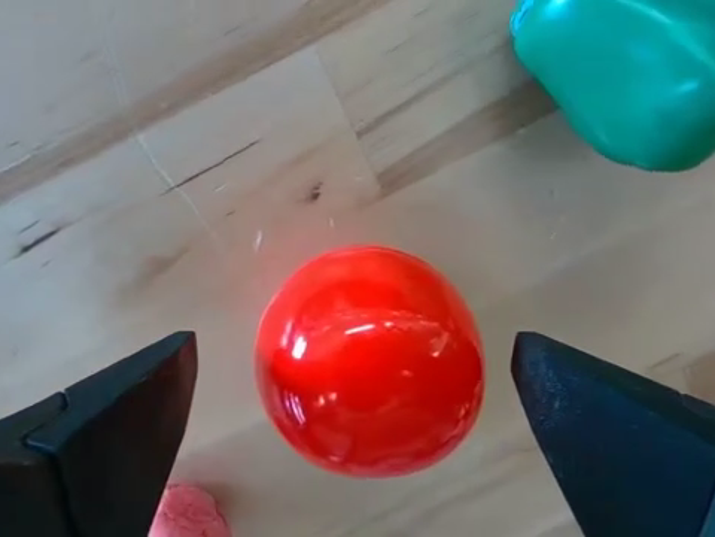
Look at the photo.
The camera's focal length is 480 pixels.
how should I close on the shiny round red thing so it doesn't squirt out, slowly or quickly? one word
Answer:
Slowly
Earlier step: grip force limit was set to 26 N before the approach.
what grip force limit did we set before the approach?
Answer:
26 N
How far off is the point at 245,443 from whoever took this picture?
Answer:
roughly 14.6 cm
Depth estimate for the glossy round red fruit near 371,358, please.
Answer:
roughly 10.0 cm
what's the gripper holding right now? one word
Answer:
Nothing
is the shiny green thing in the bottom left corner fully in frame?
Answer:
The shiny green thing is in the top right corner, not the bottom left, and it's cut off by the frame.
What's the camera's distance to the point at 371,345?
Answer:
roughly 10.1 cm
